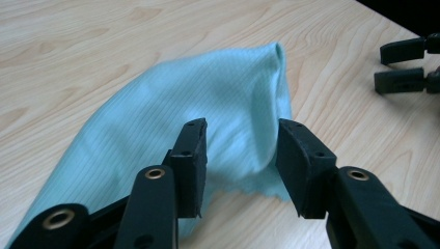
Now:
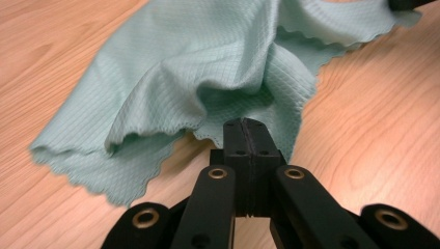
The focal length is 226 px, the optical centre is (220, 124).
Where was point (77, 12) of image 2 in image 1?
[60, 74]
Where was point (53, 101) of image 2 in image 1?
[20, 178]
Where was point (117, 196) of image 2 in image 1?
out of view
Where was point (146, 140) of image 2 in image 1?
hidden
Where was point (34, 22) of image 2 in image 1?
[9, 80]
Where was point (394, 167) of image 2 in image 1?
out of view
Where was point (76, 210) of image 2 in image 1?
out of view
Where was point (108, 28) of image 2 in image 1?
[93, 96]
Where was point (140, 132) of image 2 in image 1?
hidden
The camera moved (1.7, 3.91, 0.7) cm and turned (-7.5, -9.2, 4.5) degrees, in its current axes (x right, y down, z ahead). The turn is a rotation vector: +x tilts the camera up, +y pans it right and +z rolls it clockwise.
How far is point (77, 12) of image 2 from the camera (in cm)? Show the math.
Match in image 1: (60, 74)
Lens distortion: small
With the camera's turn undone = (60, 74) rotated by (7.5, 9.2, -4.5) degrees = (101, 59)
Parallax in y = 59 - 12 = 47 px
Pixels from centre = 59 - 124 = -65 px
Depth = (focal length * move down - pixels from centre * move ahead) / parallax = (226 * 3.91 - (-65) * 0.7) / 47 = (883.66 - (-45.5)) / 47 = 929.16 / 47 = 19.8 cm
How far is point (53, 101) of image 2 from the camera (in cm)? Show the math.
Match in image 1: (20, 178)
Lens distortion: small
With the camera's turn undone = (20, 178) rotated by (7.5, 9.2, -4.5) degrees = (84, 155)
Parallax in y = 155 - 101 = 54 px
Pixels from centre = 155 - 124 = 31 px
Depth = (focal length * move down - pixels from centre * move ahead) / parallax = (226 * 3.91 - 31 * 0.7) / 54 = (883.66 - 21.7) / 54 = 861.96 / 54 = 16.0 cm
